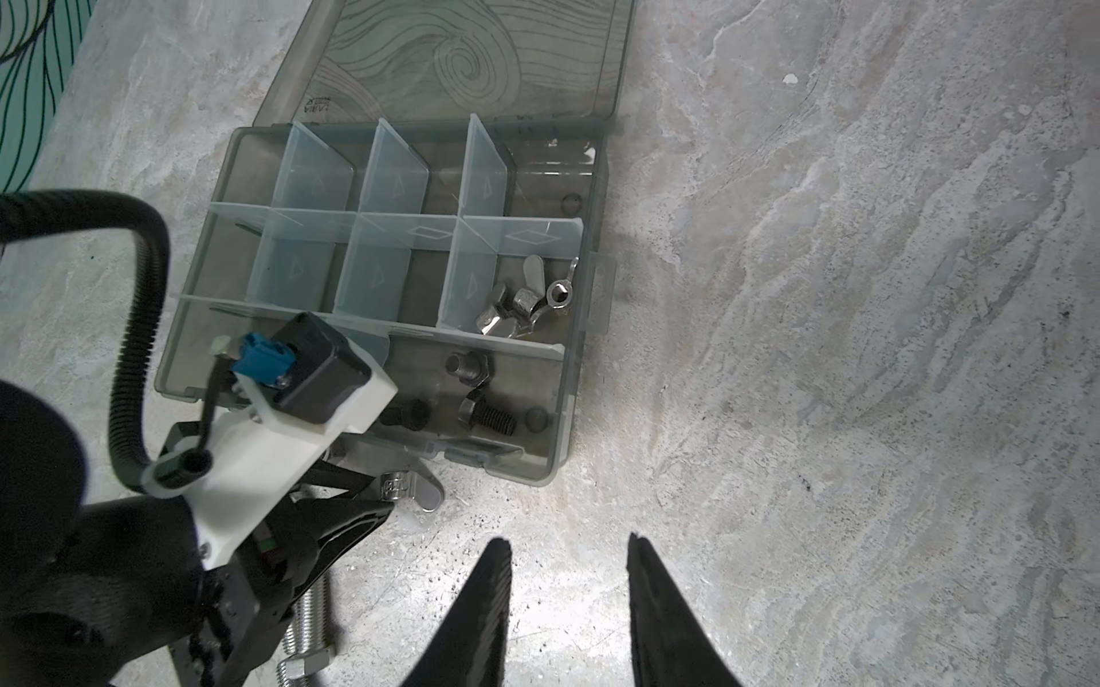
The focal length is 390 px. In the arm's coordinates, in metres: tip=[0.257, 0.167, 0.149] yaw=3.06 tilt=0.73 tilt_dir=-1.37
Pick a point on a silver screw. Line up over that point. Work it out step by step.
Silver screw: at (470, 368)
Going straight down, the gripper lands at: (560, 559)
Offset right in the picture ~ -0.088 m
Offset up in the picture ~ 0.065 m
Picture right, in the arm's axes = (cos(yaw), sin(yaw)) = (cos(3.06), sin(3.06)) = (-0.997, 0.082)
Picture up, in the arm's axes = (-sin(yaw), cos(yaw)) = (-0.082, -0.997)
Move = offset right * picture right + offset up * picture up = -0.088 * (-0.997, 0.082) + 0.065 * (-0.082, -0.997) = (0.082, -0.072) m
Target = tip + move = (0.257, 0.167) + (0.082, -0.072) = (0.339, 0.095) m
Distance to move = sqrt(0.082**2 + (-0.072)**2) = 0.109 m
Already lined up (within 0.02 m)? 0.109 >= 0.02, so no
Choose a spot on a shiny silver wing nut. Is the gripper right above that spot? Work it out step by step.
Shiny silver wing nut: at (411, 488)
Going straight down, the gripper lands at: (560, 559)
Offset right in the picture ~ -0.140 m
Offset up in the picture ~ -0.005 m (as if seen from straight overhead; perspective puts the point's pixel above the landing spot)
Picture right, in the arm's axes = (cos(yaw), sin(yaw)) = (cos(3.06), sin(3.06)) = (-0.997, 0.082)
Picture up, in the arm's axes = (-sin(yaw), cos(yaw)) = (-0.082, -0.997)
Move = offset right * picture right + offset up * picture up = -0.140 * (-0.997, 0.082) + (-0.005) * (-0.082, -0.997) = (0.140, -0.006) m
Target = tip + move = (0.257, 0.167) + (0.140, -0.006) = (0.397, 0.161) m
Distance to move = sqrt(0.140**2 + (-0.006)**2) = 0.140 m
Lined up (within 0.02 m)? 0.140 >= 0.02, so no
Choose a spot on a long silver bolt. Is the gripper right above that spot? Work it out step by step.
Long silver bolt: at (311, 613)
Going straight down, the gripper lands at: (560, 559)
Offset right in the picture ~ -0.199 m
Offset up in the picture ~ -0.077 m
Picture right, in the arm's axes = (cos(yaw), sin(yaw)) = (cos(3.06), sin(3.06)) = (-0.997, 0.082)
Picture up, in the arm's axes = (-sin(yaw), cos(yaw)) = (-0.082, -0.997)
Move = offset right * picture right + offset up * picture up = -0.199 * (-0.997, 0.082) + (-0.077) * (-0.082, -0.997) = (0.205, 0.060) m
Target = tip + move = (0.257, 0.167) + (0.205, 0.060) = (0.462, 0.227) m
Distance to move = sqrt(0.205**2 + 0.060**2) = 0.214 m
Lined up (within 0.02 m)? 0.214 >= 0.02, so no
